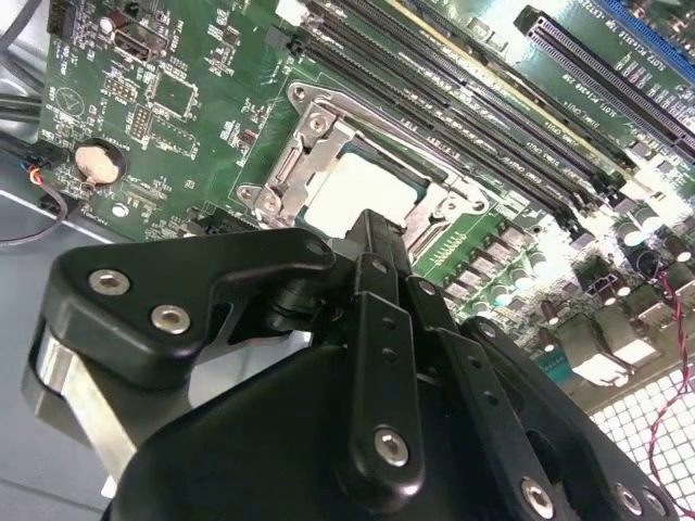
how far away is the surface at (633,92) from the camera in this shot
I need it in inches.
The camera is 6.2 in from the surface at (633,92).

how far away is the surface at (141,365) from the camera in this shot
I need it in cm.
About 6.6 cm from the camera.

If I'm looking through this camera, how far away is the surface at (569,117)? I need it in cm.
That's 17.2 cm.

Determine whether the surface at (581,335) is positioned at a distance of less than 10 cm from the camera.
nope

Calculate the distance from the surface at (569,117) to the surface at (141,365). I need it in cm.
About 17.8 cm apart.

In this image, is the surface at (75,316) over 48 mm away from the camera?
yep

